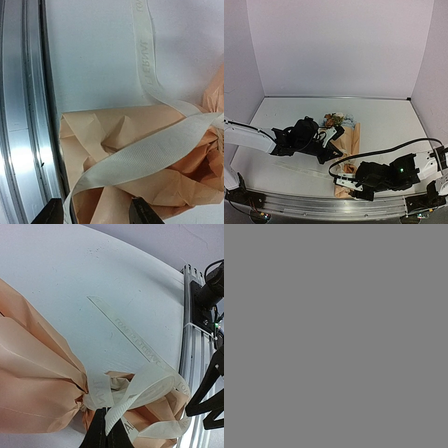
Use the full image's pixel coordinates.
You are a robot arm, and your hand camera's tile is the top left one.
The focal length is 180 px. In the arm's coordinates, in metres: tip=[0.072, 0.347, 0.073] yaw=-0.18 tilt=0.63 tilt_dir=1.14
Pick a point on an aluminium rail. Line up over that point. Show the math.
Aluminium rail: at (2, 121)
Going straight down, the gripper lands at: (90, 189)
Gap right in the image ~ -0.080 m
Gap up in the image ~ 0.056 m
Image right, in the arm's axes = (cos(yaw), sin(yaw)) = (cos(-0.18), sin(-0.18)) = (0.984, -0.179)
Image up, in the arm's axes = (-sin(yaw), cos(yaw)) = (0.179, 0.984)
Move = gap right * image right + gap up * image up = -0.080 * (0.984, -0.179) + 0.056 * (0.179, 0.984) = (-0.069, 0.069) m
New position = tip + move = (0.072, 0.347) + (-0.069, 0.069) = (0.003, 0.416) m
Length of the move = sqrt((-0.069)**2 + 0.069**2) = 0.098 m
Lined up to begin with (within 0.02 m)? 0.098 >= 0.02, so no
